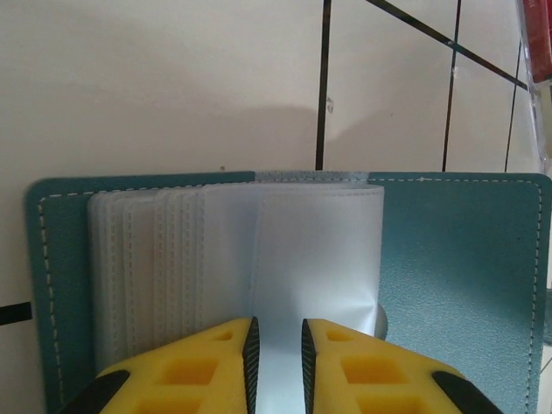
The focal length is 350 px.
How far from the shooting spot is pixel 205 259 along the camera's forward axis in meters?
0.081

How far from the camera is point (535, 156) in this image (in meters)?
0.299

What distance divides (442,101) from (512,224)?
0.287 ft

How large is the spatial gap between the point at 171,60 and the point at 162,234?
0.045m

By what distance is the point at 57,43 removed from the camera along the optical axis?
0.072 meters

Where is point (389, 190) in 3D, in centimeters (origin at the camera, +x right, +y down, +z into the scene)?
(3.8, -0.6, 11.5)

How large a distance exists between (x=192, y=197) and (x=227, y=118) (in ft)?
0.108

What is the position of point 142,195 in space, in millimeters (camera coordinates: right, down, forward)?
(-29, -2, 75)

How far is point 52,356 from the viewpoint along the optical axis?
7.5 cm

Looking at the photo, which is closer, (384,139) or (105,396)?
(105,396)

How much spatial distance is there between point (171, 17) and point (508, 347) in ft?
0.495

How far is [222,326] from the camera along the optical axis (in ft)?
0.269

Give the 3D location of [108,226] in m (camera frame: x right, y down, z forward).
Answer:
(-0.035, 0.004, 0.072)

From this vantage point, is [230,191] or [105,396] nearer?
[105,396]

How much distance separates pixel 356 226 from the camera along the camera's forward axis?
0.096 metres

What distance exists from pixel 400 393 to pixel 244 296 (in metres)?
0.044

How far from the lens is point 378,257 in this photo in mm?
105

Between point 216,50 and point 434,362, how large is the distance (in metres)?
0.092

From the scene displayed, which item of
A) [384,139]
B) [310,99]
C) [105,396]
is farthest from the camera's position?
[384,139]

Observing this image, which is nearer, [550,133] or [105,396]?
[105,396]

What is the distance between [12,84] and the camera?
6.8 cm

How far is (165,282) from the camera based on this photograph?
78 mm

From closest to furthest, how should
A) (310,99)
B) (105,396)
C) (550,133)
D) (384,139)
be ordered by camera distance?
(105,396), (310,99), (384,139), (550,133)
